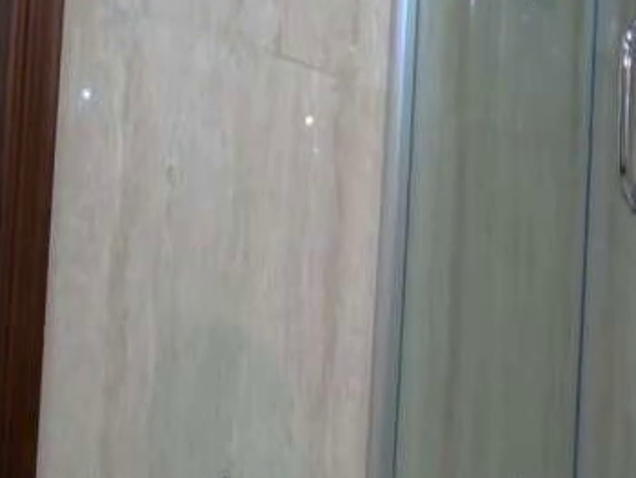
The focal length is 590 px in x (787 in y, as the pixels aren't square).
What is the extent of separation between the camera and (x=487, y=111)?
0.838 metres

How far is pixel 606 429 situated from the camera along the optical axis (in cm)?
60.9

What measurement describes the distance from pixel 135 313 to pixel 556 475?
1.795ft

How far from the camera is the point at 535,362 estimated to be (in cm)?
69.2

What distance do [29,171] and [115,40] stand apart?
172mm

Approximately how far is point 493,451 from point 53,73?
2.145 feet

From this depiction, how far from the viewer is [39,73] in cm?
74.8

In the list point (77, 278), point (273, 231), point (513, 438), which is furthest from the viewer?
point (273, 231)

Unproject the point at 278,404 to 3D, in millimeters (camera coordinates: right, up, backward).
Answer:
(-57, -184, -872)

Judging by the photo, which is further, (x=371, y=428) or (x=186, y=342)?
(x=371, y=428)

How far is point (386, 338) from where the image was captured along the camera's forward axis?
92.5 cm

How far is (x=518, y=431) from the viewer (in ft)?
2.304

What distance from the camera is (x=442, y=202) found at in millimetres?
899

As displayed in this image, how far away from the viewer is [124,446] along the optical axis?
775 millimetres

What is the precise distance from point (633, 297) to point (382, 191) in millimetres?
435

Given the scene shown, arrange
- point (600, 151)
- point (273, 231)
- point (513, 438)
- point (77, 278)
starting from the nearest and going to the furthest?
point (600, 151) < point (513, 438) < point (77, 278) < point (273, 231)

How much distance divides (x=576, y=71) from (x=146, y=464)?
2.152 feet

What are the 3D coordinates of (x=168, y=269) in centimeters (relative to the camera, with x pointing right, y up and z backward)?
(-20.3, -3.2, -81.4)

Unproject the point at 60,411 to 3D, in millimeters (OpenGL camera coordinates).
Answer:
(-323, -163, -746)

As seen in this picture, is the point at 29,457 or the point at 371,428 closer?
the point at 29,457

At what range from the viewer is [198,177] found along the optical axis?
0.841 m

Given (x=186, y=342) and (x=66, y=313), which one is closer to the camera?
(x=66, y=313)

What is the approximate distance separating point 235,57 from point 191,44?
63mm
